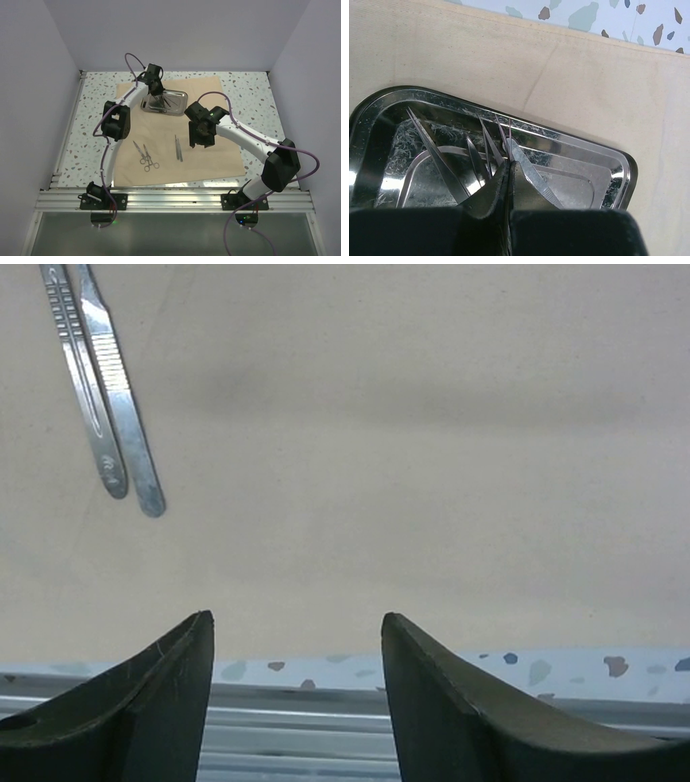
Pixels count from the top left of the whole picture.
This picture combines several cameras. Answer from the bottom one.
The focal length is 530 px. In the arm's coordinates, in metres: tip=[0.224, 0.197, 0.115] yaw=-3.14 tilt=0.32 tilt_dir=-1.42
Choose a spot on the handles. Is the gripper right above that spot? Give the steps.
Handles: at (118, 393)
Going straight down, the gripper lands at: (310, 479)
Error right in the picture ≈ -0.080 m
Error up in the picture ≈ 0.037 m
Picture right, in the arm's axes = (cos(yaw), sin(yaw)) = (cos(-3.14), sin(-3.14)) = (-1.000, -0.002)
Picture up, in the arm's axes = (-sin(yaw), cos(yaw)) = (0.002, -1.000)
Move = error right × picture right + error up × picture up = -0.080 × (-1.000, -0.002) + 0.037 × (0.002, -1.000) = (0.080, -0.037) m
New position = tip + move = (0.224, 0.197) + (0.080, -0.037) = (0.304, 0.160) m
Distance to move = √(0.080² + (-0.037)²) = 0.088 m
Lined up (within 0.02 m)? 0.088 ≥ 0.02, so no
